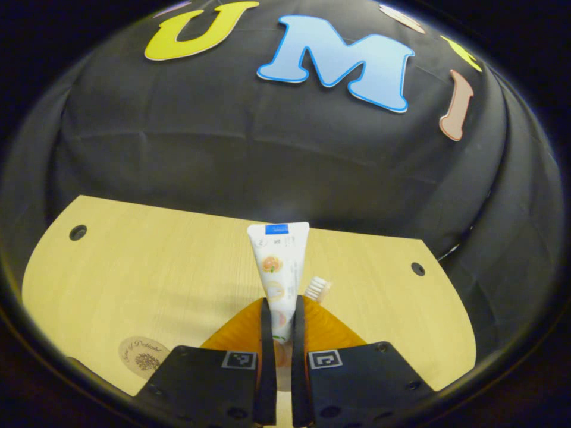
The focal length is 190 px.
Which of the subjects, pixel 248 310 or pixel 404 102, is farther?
pixel 404 102

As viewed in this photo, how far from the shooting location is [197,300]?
23.3 centimetres

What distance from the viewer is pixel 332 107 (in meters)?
0.404

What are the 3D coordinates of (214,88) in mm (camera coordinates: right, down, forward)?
(-184, -375, 365)

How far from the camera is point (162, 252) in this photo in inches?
11.30

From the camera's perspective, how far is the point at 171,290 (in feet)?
0.759

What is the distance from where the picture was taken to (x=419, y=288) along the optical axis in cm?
35.0

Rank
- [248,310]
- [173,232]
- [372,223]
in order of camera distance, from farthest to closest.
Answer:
1. [372,223]
2. [173,232]
3. [248,310]

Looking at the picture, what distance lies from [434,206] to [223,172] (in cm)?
76.1

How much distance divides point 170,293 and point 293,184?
43.3 centimetres

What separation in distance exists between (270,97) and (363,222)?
0.523 metres

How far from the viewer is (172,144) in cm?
43.4

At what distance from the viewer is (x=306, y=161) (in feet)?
1.621

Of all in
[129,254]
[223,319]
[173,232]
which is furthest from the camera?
[173,232]

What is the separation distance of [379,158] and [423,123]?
21.6 cm

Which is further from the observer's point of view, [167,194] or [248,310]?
[167,194]

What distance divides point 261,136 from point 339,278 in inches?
16.79

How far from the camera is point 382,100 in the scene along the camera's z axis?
0.372 metres

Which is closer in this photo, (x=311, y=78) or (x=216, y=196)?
(x=311, y=78)

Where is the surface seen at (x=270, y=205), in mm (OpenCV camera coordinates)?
(-44, -30, 567)

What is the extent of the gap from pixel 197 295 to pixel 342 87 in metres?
0.600

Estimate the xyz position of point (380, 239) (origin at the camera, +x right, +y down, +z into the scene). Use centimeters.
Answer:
(28.0, 8.6, 50.3)

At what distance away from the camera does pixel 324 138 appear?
45.5cm
